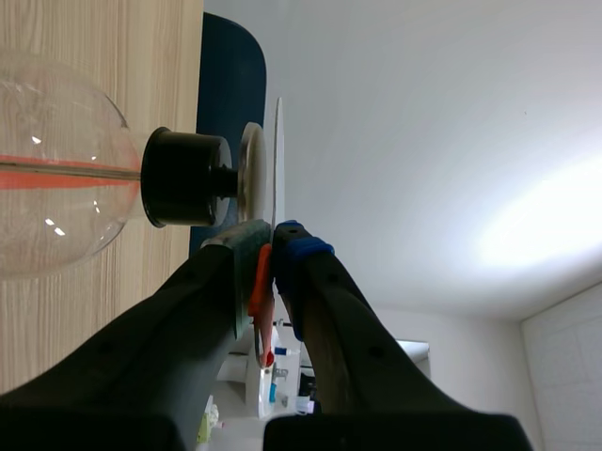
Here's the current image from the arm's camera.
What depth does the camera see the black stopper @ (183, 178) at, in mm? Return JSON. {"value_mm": 129}
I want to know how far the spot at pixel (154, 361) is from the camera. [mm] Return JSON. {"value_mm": 65}
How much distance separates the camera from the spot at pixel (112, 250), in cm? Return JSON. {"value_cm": 32.7}
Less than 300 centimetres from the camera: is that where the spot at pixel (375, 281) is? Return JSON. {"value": true}
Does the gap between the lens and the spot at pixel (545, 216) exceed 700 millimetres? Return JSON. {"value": true}
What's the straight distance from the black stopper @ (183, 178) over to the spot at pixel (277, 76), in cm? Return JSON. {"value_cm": 104.8}
